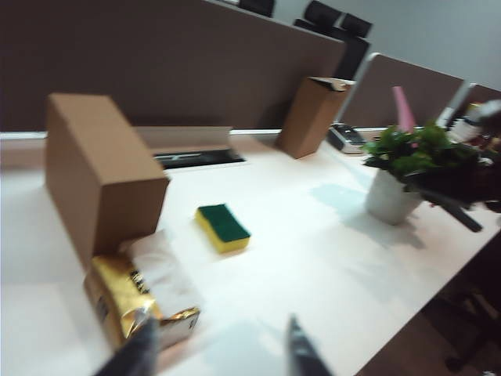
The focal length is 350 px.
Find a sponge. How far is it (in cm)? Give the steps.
Position in the image: (228, 236)
Edges: (207, 206), (238, 248)
Size in pixels = √((238 − 207)² + (248 − 206)²) = 52 px
True size ≈ 10.7 cm
Distance from the camera = focal length × true size ÷ size in pixels = 350 × 10.7 ÷ 52 = 72.0 cm
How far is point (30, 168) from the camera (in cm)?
66.0
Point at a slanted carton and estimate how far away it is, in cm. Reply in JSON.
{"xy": [106, 183], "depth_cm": 42.8}
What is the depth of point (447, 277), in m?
0.90
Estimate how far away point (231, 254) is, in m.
0.67
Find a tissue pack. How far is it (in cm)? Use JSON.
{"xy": [124, 301], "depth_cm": 44.1}
